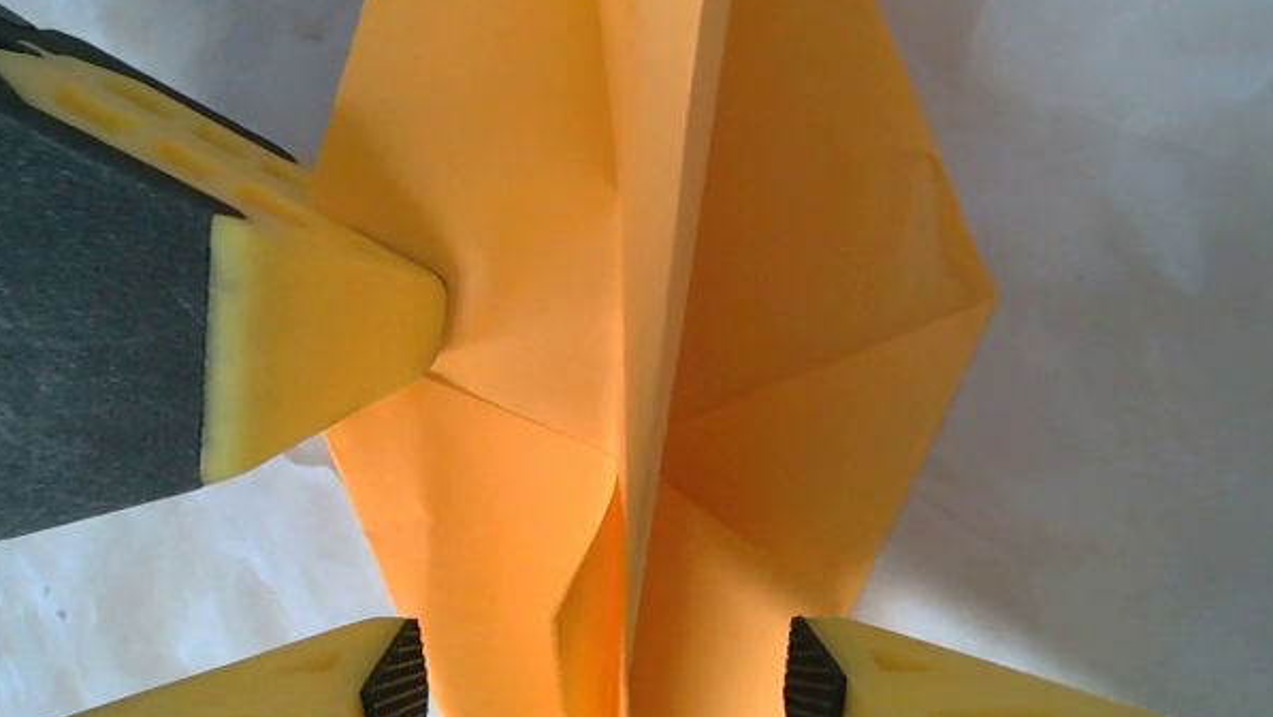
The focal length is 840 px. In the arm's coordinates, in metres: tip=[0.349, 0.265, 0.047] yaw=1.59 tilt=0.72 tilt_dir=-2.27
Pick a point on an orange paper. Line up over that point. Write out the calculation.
Orange paper: pixel (589, 600)
Spot straight below the gripper: (727, 588)
Gap right in the image ≈ -0.024 m
Gap up in the image ≈ -0.006 m
Image right, in the arm's axes = (cos(yaw), sin(yaw)) = (cos(1.59), sin(1.59)) = (-0.019, 1.000)
Image up, in the arm's axes = (-sin(yaw), cos(yaw)) = (-1.000, -0.019)
Move = gap right × image right + gap up × image up = -0.024 × (-0.019, 1.000) + (-0.006) × (-1.000, -0.019) = (0.006, -0.024) m
New position = tip + move = (0.349, 0.265) + (0.006, -0.024) = (0.355, 0.241) m
Length of the move = √(0.006² + (-0.024)²) = 0.025 m
Lined up to begin with (within 0.02 m)? 0.025 ≥ 0.02, so no
